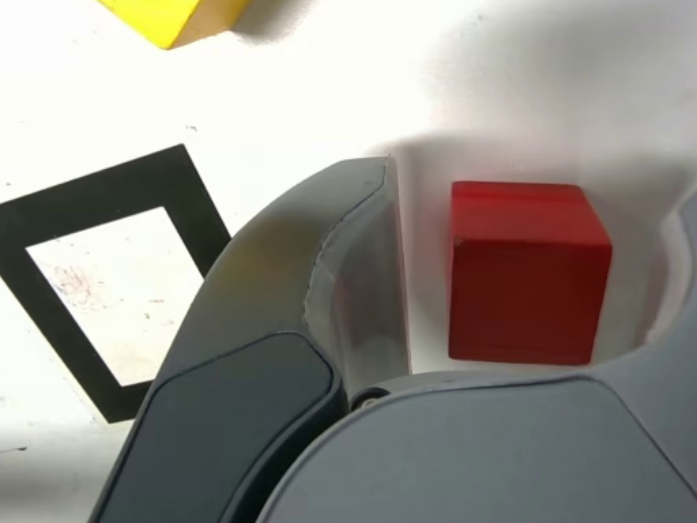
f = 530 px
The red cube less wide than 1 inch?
No.
